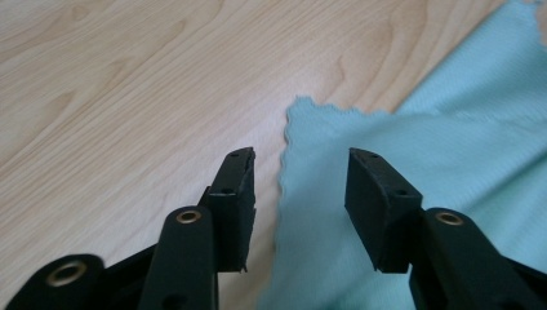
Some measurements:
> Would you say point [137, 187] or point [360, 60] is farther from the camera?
point [360, 60]
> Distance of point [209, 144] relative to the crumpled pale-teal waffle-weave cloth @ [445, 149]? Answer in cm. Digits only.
12.8
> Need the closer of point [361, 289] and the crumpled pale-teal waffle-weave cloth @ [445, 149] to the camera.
point [361, 289]
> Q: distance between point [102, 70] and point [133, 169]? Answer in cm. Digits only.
7.4
